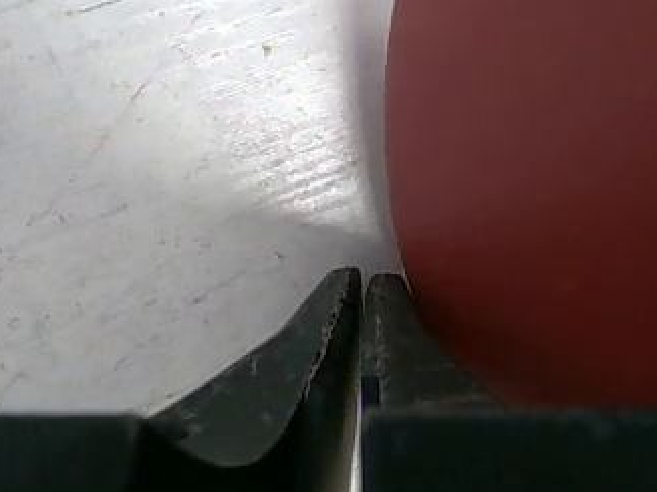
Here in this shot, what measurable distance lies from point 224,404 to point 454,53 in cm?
6.4

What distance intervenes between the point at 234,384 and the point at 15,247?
5.8 cm

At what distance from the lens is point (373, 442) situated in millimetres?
34

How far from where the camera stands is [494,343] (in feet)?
0.45

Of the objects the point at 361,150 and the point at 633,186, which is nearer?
the point at 633,186

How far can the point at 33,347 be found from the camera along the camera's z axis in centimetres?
13.7

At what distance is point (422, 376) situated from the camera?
3.67 inches

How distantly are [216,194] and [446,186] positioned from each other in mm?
40

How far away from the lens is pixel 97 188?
0.13 metres

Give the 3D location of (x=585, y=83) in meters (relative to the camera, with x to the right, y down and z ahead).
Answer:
(0.036, -0.023, 0.107)

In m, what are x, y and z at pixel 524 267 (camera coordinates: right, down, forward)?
(0.032, 0.003, 0.127)

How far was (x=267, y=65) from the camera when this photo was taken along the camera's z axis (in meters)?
0.14

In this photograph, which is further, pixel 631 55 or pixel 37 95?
pixel 37 95

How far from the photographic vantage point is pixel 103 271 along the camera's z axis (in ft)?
0.45

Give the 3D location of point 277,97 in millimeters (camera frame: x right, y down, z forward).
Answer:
(-9, -26, 139)

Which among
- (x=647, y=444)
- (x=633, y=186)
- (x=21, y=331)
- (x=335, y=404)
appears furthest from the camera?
(x=21, y=331)

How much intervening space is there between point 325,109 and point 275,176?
0.01 meters

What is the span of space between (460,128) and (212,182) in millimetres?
44

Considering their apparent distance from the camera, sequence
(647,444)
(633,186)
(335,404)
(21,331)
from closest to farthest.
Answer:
(647,444)
(335,404)
(633,186)
(21,331)

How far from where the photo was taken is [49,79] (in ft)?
0.42

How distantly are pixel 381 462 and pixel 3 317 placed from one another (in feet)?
0.38

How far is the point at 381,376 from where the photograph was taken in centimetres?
9.3

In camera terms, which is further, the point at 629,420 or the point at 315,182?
the point at 315,182
